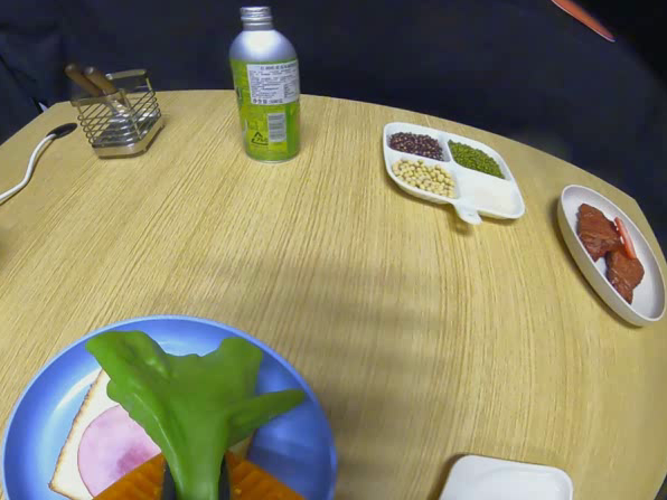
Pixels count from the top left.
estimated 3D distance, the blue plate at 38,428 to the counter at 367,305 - 0.251 m
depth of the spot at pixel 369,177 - 0.386 m
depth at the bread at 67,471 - 0.128 m
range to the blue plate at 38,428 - 0.145 m
